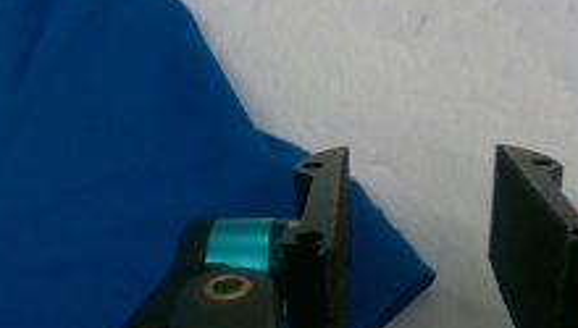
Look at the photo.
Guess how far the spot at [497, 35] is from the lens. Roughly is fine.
0.14 m
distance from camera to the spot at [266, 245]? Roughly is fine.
0.08 m
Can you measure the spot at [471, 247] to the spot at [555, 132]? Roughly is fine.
0.03 m
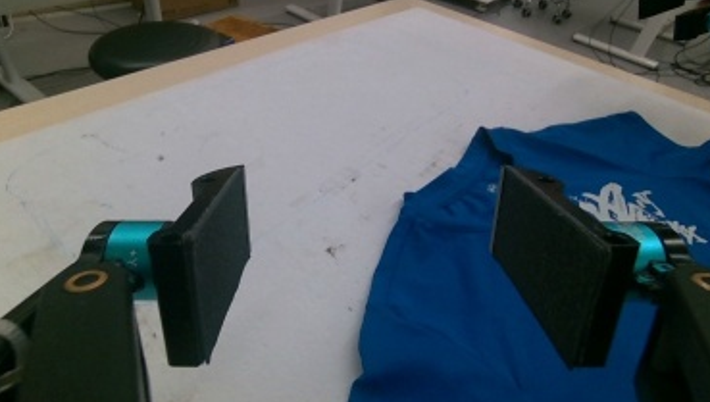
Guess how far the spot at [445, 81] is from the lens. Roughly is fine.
0.48 m
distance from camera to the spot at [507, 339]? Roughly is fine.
0.24 m
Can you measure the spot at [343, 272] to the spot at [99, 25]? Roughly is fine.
2.26 m
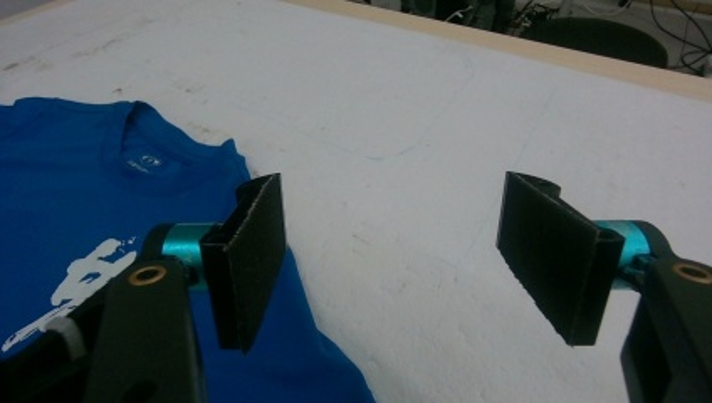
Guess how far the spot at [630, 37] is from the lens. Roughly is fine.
0.82 m
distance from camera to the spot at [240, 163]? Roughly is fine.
0.26 m
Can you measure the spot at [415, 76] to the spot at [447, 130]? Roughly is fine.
0.08 m
